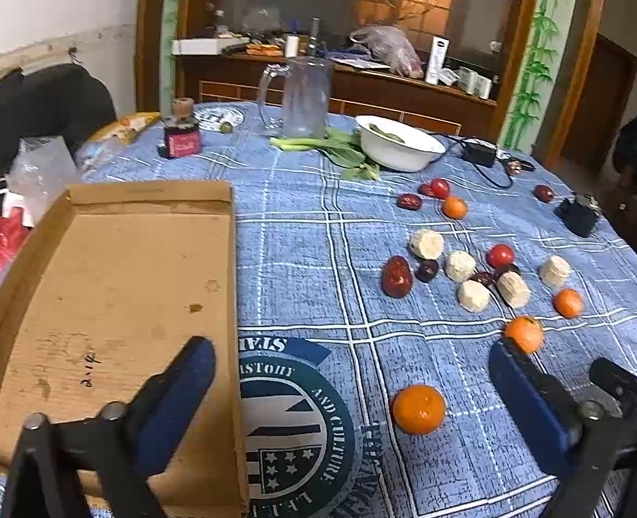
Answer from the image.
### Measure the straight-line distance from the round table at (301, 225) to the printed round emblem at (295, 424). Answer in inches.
Approximately 8.5 inches.

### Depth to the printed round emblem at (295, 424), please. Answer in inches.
Approximately 7.4 inches.

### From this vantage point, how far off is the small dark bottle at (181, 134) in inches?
Approximately 17.0 inches.

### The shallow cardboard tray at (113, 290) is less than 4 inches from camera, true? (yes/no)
No.

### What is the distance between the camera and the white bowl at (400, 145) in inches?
Approximately 17.1 inches.

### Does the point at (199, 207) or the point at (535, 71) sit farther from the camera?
The point at (535, 71).

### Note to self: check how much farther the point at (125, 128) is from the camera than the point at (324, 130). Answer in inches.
Approximately 19.4 inches.

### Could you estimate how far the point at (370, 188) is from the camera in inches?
Approximately 16.3 inches.

